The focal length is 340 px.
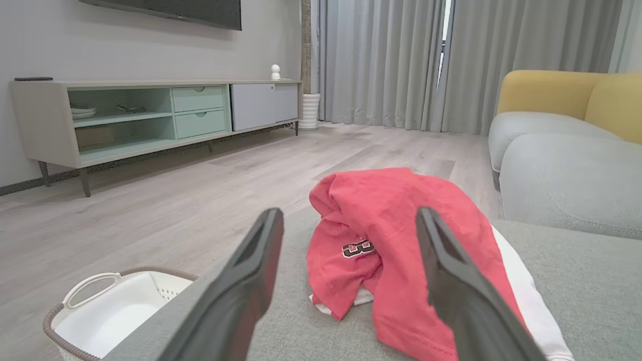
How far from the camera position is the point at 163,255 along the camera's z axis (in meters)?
1.117

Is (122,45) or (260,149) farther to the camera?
(260,149)

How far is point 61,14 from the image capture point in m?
1.694

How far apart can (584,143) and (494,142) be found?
0.807m

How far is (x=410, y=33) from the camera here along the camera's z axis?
3.503 meters

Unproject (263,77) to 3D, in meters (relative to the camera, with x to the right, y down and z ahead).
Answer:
(-0.511, -0.924, 3.139)

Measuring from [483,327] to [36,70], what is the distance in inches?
84.59

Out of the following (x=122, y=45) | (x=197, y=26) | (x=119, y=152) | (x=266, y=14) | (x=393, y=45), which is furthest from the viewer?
(x=393, y=45)

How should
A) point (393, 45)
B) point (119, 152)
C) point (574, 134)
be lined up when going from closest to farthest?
point (574, 134) < point (119, 152) < point (393, 45)

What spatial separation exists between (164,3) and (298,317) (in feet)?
7.547

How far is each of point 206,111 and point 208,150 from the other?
1.507 feet

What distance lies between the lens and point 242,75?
2.904 meters

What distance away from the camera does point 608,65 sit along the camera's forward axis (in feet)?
9.324

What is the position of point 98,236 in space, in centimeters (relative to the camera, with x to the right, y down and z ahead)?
(-78.5, 20.0, 124.1)

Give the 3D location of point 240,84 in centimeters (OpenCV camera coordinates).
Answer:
(-52.9, -64.0, 232.4)

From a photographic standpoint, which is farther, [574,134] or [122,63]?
[122,63]

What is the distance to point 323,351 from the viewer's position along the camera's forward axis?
0.260 metres

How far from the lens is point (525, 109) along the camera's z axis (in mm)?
2509

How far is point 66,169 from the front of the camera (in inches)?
72.07

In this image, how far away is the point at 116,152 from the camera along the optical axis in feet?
5.597

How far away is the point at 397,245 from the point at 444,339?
79 mm

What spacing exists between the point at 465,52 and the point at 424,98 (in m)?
0.588

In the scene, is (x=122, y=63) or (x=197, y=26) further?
(x=197, y=26)
